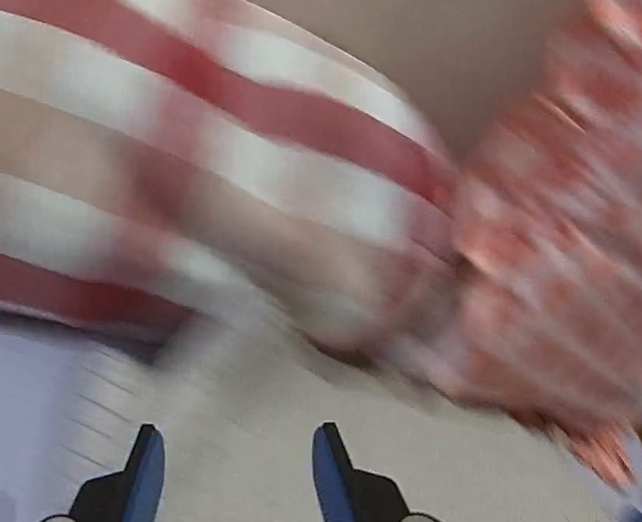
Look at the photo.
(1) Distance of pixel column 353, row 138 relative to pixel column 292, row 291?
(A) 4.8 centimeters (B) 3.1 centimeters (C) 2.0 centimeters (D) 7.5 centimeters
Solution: D
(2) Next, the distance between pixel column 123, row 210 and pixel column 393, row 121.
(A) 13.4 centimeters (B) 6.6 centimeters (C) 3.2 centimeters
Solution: A
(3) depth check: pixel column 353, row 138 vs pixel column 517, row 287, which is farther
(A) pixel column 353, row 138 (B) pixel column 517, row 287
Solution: B
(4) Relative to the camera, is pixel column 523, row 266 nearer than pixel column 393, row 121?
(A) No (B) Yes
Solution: A
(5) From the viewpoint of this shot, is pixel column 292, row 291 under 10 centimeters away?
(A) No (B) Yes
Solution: A
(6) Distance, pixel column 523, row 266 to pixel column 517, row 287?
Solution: 1.5 centimeters
